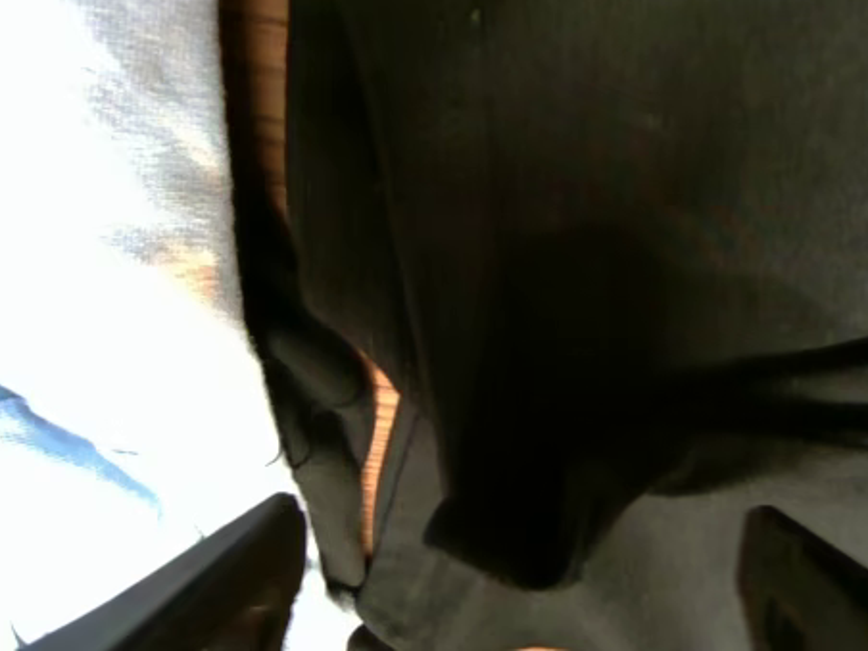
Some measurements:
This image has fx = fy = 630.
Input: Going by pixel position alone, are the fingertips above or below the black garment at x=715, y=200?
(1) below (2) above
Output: (1)
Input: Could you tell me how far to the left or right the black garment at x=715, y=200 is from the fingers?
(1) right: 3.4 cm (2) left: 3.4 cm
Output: (1)
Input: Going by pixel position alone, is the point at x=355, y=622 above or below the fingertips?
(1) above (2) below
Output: (2)
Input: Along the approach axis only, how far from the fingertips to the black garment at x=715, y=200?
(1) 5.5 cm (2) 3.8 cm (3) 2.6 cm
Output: (2)
